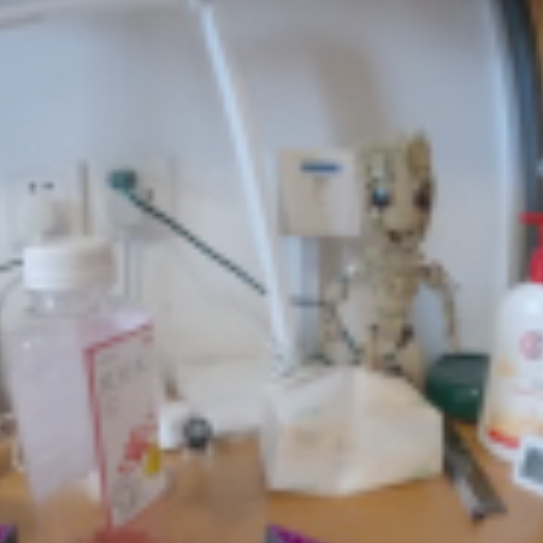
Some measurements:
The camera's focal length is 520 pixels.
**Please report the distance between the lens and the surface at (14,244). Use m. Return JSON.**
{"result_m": 0.482}

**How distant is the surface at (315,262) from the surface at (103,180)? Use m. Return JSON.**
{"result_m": 0.232}

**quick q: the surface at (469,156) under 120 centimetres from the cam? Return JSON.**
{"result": true}

